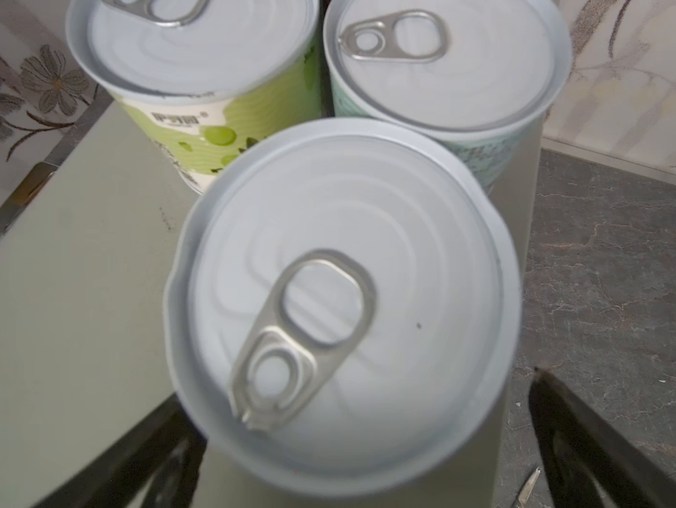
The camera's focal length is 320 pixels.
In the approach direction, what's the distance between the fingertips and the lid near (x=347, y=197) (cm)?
1.0 centimetres

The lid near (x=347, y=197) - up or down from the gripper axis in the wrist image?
Up

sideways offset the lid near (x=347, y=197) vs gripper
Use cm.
Left: 0.4 centimetres

